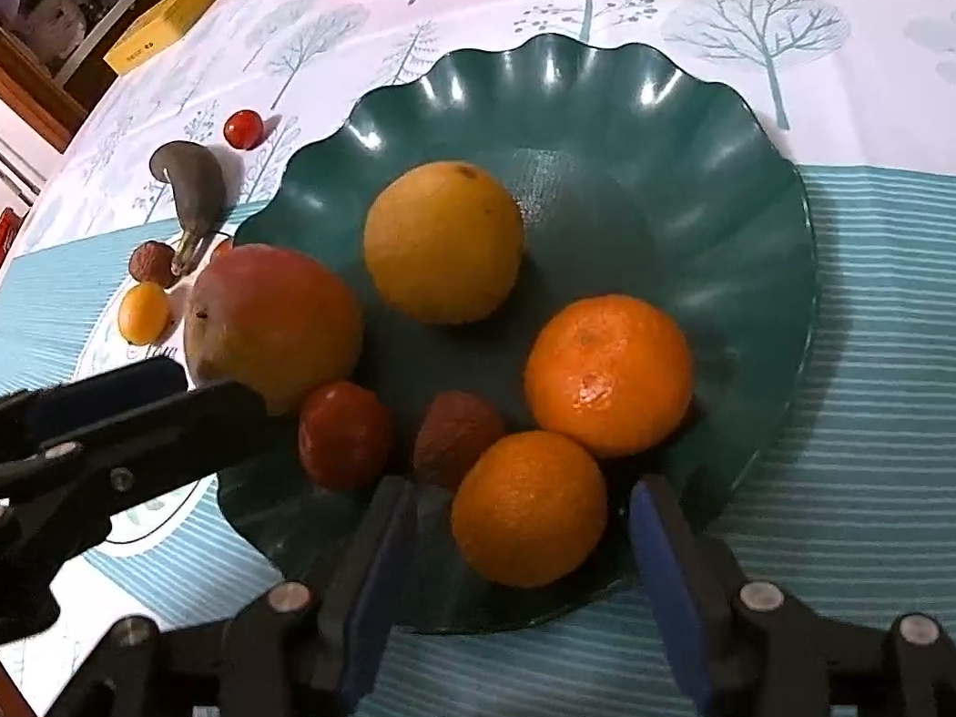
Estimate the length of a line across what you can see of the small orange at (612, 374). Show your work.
Actual size ≈ 4.5 cm
Endpoints: (538, 336), (686, 412)
Size in the image = sqrt((686 - 538)^2 + (412 - 336)^2) = 166 px
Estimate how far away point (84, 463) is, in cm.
8.1
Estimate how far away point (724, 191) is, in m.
0.18
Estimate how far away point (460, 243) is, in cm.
16.3
